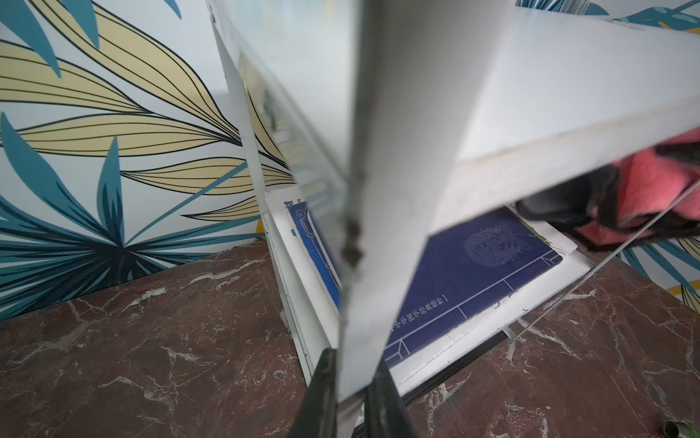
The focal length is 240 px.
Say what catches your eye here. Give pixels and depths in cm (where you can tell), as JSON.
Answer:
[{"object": "blue book", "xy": [473, 273], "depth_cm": 18.6}, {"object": "pink fluffy cloth", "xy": [652, 181]}, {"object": "white panel", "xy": [416, 152]}]

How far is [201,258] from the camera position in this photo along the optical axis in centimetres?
43.7

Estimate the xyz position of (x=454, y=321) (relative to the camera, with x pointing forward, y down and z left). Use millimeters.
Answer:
(164, 64, -70)

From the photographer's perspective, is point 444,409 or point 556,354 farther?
point 556,354

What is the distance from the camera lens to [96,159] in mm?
301

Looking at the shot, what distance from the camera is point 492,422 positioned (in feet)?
0.990

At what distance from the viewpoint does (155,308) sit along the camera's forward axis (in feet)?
1.207

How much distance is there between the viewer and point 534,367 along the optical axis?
0.348 metres

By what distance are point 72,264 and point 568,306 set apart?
2.588 ft

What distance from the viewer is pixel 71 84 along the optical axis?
256 mm

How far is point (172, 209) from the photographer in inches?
14.97

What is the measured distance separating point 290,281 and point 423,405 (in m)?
0.241

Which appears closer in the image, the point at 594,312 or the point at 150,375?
the point at 150,375

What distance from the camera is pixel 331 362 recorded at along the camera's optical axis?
0.076 metres

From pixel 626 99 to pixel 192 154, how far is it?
1.366 ft

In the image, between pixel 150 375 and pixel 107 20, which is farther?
pixel 150 375

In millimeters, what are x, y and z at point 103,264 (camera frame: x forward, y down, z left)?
(378, 68, 381)

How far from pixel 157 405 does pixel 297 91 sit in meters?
0.396
